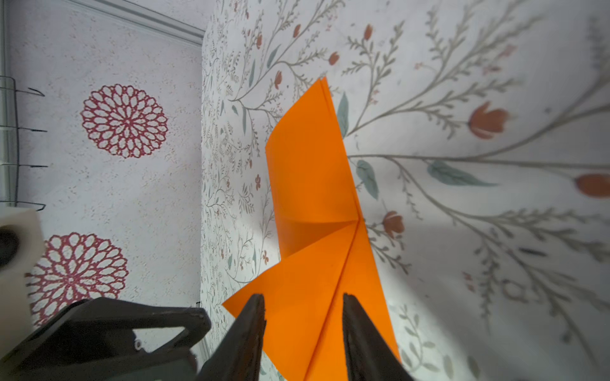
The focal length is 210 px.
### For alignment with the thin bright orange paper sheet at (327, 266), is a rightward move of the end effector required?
yes

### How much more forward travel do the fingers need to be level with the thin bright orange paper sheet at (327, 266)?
1.5 inches

